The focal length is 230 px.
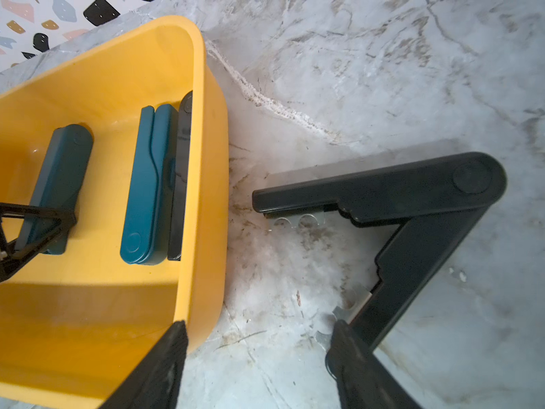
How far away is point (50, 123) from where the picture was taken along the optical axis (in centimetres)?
26.4

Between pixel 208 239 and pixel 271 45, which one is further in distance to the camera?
pixel 271 45

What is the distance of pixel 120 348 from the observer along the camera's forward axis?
0.162 meters

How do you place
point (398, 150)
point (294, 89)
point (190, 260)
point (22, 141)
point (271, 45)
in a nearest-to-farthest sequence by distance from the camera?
point (190, 260) < point (398, 150) < point (294, 89) < point (271, 45) < point (22, 141)

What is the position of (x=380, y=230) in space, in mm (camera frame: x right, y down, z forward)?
(73, 16, 160)

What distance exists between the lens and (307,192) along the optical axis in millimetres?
154

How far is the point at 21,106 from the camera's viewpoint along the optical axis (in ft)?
0.786

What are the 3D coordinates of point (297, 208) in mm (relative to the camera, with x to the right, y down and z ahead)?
(16, 3, 158)

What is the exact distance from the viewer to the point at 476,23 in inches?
6.89

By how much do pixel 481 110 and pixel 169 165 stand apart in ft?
0.785

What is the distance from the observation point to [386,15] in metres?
0.198

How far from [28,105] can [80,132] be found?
0.057 metres

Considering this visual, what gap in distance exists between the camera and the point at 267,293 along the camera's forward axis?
0.172 metres

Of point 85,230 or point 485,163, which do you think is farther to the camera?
point 85,230

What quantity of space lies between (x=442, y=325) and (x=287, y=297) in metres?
0.092

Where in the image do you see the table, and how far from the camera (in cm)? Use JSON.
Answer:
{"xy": [433, 71], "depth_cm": 17.6}

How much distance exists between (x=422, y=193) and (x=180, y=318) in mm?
143

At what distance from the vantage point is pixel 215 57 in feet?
0.816
